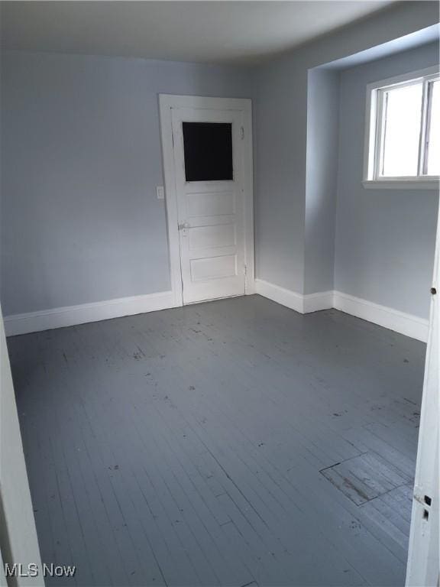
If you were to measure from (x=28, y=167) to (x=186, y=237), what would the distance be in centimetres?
167

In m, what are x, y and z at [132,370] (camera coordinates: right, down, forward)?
(-0.68, 0.59, 3.15)

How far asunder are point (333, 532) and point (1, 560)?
4.97ft

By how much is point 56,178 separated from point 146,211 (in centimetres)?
90

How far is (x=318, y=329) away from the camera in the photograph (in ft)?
12.5

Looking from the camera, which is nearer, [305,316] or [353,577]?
[353,577]

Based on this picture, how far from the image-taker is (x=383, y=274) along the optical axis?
3.74 metres

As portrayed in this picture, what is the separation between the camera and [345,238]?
162 inches

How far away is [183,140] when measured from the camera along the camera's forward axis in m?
4.25

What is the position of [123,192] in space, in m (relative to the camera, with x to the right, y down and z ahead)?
(-0.98, -1.01, 4.10)

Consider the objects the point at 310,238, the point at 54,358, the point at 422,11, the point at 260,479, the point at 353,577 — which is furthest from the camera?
the point at 310,238

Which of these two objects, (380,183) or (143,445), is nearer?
(143,445)

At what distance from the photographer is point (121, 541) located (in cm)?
165

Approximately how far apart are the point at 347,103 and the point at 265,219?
1.42m

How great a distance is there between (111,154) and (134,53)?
91 centimetres

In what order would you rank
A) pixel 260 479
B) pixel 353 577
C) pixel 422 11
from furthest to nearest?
1. pixel 422 11
2. pixel 260 479
3. pixel 353 577

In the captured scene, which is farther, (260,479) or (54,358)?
(54,358)

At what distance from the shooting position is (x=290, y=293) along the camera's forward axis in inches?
173

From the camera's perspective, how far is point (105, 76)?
12.4ft

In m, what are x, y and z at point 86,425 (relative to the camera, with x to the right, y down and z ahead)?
(-0.81, 0.80, 2.46)

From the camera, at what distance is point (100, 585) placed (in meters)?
1.48

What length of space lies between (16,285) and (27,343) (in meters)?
0.57

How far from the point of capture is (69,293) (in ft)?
13.4
